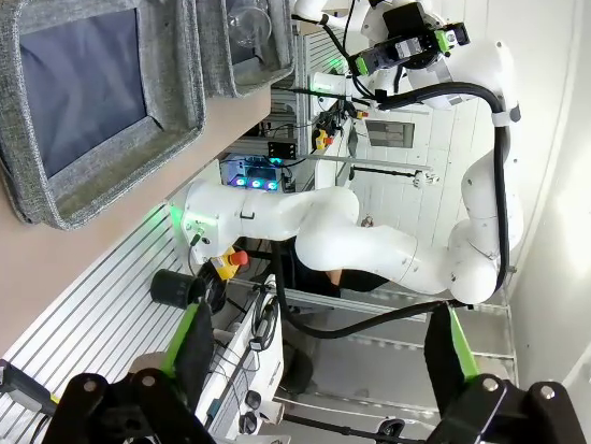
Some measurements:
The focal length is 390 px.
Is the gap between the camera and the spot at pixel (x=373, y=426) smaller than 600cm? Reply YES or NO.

YES.

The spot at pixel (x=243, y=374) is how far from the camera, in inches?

~44.2in.

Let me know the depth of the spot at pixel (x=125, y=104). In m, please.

~0.461m.

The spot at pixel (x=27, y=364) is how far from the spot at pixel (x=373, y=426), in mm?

~3029mm.

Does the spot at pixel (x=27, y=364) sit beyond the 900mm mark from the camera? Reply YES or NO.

NO.

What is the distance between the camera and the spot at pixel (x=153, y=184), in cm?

~55.8cm.

